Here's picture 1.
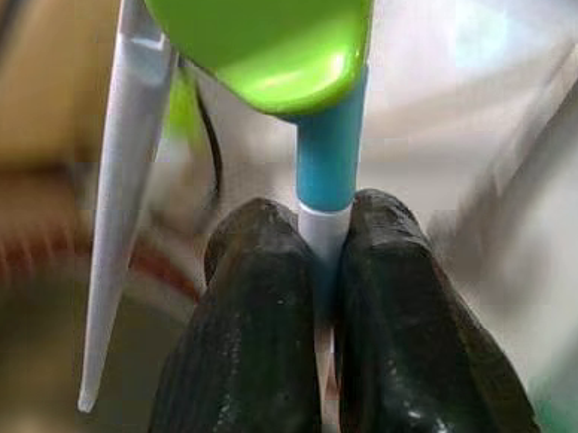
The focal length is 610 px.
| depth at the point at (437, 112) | 41.9 centimetres. |
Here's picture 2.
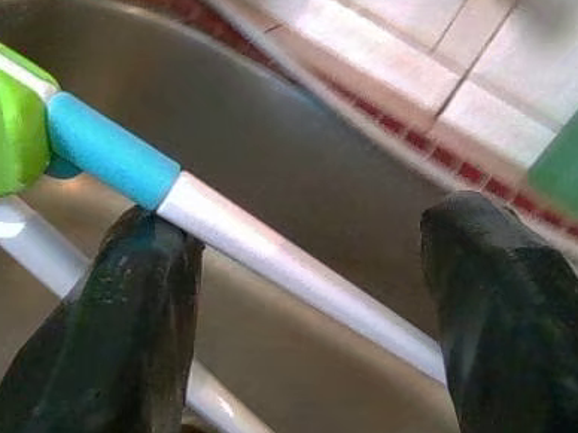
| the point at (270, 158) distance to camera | 36.7 centimetres. |
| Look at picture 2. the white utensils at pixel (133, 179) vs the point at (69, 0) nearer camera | The white utensils at pixel (133, 179). |
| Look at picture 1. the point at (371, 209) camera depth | 8.8 centimetres. |
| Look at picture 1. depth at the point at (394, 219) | 8.5 centimetres. |
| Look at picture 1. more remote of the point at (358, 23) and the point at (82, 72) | The point at (82, 72). |
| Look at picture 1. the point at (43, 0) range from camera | 31.5 centimetres. |
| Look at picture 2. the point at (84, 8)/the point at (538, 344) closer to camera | The point at (538, 344). |
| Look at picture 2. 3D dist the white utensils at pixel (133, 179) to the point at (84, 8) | 27.0 centimetres. |
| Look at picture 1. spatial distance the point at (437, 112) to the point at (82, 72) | 24.4 centimetres. |
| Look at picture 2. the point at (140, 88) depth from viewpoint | 35.6 centimetres. |
